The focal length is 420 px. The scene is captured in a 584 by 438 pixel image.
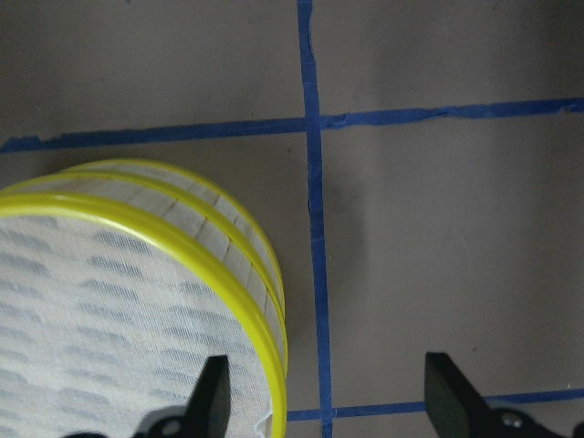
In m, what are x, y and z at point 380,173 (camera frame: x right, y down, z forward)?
(0.062, -0.032, 0.304)

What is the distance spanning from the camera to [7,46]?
27.5cm

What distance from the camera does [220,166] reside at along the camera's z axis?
11.81 inches

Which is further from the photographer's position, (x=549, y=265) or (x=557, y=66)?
(x=549, y=265)

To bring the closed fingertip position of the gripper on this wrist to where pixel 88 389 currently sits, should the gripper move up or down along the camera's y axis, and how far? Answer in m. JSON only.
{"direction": "down", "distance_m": 0.041}

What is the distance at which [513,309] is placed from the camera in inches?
13.21

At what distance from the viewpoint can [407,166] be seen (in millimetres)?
303

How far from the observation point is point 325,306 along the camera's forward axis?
1.085 feet

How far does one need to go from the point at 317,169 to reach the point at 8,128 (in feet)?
0.70

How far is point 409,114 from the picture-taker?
293 mm

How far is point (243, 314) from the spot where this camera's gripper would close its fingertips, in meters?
0.05

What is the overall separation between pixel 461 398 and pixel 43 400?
0.780 ft

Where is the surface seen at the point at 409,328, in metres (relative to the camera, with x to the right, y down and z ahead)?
(0.092, 0.087, 0.338)

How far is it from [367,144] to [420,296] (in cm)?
12.6

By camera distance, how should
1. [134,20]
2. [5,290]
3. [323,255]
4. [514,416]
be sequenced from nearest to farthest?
[514,416], [5,290], [134,20], [323,255]

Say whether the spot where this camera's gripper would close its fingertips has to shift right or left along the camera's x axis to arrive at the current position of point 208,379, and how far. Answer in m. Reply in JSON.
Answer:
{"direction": "left", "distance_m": 0.038}

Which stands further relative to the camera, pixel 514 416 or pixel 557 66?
pixel 557 66

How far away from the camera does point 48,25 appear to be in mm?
272

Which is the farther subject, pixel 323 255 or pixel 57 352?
pixel 323 255

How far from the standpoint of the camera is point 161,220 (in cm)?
19.2

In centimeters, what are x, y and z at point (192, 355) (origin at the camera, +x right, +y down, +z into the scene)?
(-5.7, 7.7, 24.0)

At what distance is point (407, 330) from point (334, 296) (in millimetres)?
67

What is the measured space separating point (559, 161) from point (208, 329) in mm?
269

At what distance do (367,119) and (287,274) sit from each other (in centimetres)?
12.8

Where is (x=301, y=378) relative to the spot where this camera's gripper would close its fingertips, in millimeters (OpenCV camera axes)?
(-6, 73, 187)

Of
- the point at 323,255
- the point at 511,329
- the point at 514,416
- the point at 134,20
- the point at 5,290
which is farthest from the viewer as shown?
the point at 511,329

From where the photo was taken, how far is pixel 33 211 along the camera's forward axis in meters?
0.18
